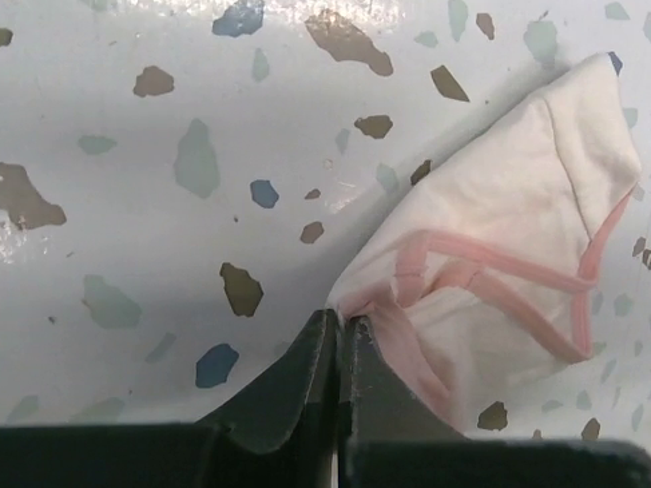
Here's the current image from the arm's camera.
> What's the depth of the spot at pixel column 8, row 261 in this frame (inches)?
about 5.4 inches
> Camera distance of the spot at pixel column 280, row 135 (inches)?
about 6.1 inches
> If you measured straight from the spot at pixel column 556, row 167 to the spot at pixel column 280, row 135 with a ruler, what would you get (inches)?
about 4.2 inches
